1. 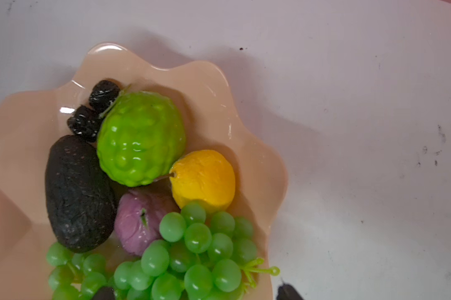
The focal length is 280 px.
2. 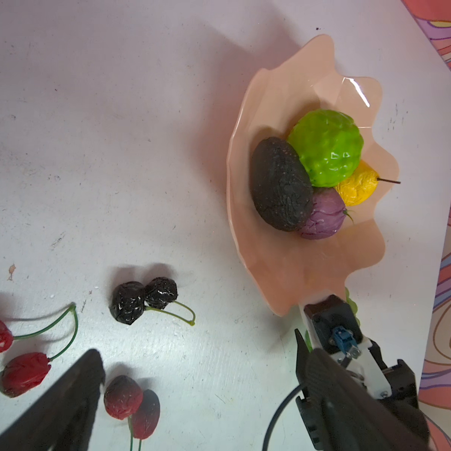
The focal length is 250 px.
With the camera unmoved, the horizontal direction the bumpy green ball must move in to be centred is left.
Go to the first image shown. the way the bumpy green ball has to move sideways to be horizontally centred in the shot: right.
